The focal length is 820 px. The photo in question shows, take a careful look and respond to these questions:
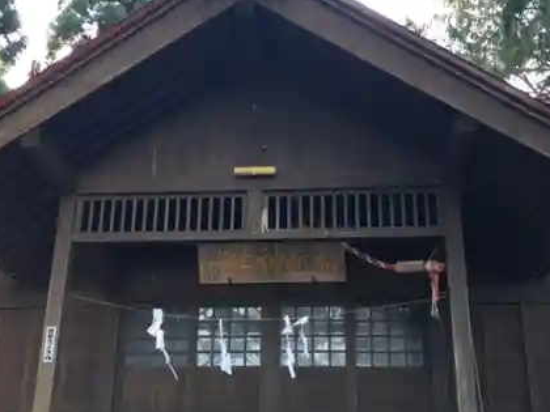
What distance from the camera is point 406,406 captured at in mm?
8495

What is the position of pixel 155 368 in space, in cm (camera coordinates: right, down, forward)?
(-132, 179, 896)

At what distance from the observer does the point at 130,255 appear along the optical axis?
30.5 feet

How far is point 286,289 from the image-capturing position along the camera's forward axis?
901 centimetres

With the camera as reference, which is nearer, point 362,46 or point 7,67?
point 362,46

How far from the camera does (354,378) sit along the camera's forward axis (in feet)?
28.4

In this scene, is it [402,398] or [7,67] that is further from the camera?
[7,67]

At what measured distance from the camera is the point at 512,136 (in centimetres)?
701

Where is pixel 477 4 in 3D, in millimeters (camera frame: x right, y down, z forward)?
(5180, -5164, 21034)

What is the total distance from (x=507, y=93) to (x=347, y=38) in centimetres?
148

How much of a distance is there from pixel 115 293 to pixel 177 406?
57.1 inches

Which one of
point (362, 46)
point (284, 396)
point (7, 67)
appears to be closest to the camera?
point (362, 46)

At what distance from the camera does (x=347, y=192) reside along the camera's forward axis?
303 inches

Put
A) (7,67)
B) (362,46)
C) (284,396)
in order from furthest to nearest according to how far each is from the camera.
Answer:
(7,67)
(284,396)
(362,46)

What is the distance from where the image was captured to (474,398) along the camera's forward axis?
264 inches

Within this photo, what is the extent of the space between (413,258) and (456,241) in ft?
5.01

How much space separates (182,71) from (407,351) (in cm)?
379

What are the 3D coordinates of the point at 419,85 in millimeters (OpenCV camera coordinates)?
(1272, -1059, 7209)

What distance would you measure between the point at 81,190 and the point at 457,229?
3.60 meters

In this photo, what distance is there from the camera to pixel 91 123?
7952 mm

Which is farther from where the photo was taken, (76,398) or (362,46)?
(76,398)

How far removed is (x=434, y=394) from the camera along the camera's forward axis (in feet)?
27.8

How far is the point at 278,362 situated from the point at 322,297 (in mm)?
863
